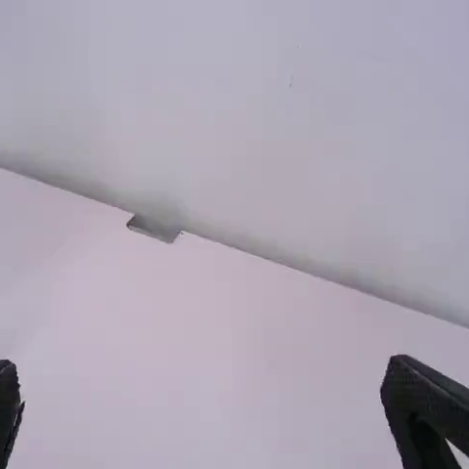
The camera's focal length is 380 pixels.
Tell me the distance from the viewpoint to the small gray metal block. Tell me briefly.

That's 49.9 centimeters.

